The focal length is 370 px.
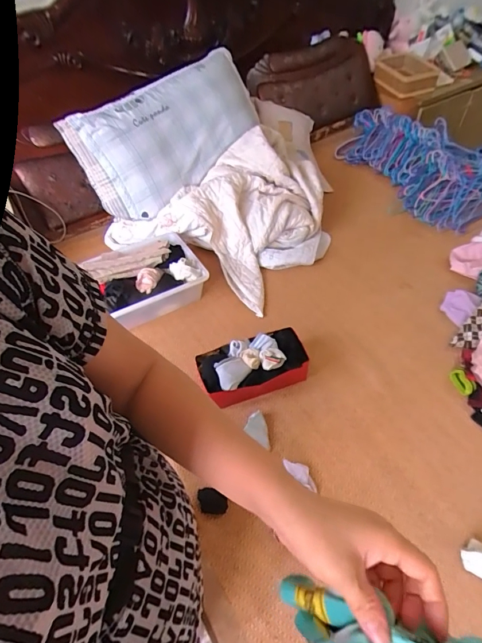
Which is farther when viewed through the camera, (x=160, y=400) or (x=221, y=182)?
(x=221, y=182)

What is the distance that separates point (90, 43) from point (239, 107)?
1.804 feet

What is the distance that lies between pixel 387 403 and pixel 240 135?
41.37 inches

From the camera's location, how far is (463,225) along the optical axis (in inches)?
52.87

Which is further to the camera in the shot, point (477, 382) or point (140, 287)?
point (140, 287)

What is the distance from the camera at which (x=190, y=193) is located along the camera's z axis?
1.273 m

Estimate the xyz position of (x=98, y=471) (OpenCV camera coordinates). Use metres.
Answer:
(-0.101, 0.106, 0.263)

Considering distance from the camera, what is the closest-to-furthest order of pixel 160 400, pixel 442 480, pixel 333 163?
pixel 160 400 → pixel 442 480 → pixel 333 163

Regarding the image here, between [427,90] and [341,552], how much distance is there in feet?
6.645

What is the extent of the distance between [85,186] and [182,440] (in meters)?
1.292

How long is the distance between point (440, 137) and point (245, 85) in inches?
32.65

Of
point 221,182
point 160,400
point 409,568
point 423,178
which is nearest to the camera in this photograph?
point 409,568

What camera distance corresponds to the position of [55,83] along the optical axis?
4.209ft

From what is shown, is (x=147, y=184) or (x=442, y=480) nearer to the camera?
(x=442, y=480)

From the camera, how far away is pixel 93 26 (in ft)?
4.179

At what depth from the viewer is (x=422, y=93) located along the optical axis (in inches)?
66.92

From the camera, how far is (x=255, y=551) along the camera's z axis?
0.769 m

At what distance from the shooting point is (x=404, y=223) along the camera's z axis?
1.398m

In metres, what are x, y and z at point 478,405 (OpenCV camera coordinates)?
(0.594, 0.209, 0.929)

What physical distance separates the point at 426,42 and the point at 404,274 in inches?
55.16

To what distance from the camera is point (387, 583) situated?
309 millimetres

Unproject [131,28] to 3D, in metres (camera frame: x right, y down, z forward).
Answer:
(-0.404, -1.080, 1.374)

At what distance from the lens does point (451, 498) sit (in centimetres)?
83.1
